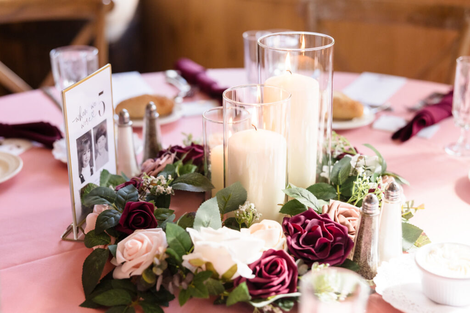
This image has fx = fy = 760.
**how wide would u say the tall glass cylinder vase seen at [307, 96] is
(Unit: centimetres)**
9.0 cm

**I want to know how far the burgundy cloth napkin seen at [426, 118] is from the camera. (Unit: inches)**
49.5 in

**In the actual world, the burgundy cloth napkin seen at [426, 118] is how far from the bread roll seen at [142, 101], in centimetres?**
47.8 cm

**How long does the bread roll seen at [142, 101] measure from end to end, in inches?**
3.9 in

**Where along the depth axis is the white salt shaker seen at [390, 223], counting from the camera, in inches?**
32.6 in

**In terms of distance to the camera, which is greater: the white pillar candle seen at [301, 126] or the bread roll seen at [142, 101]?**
The bread roll

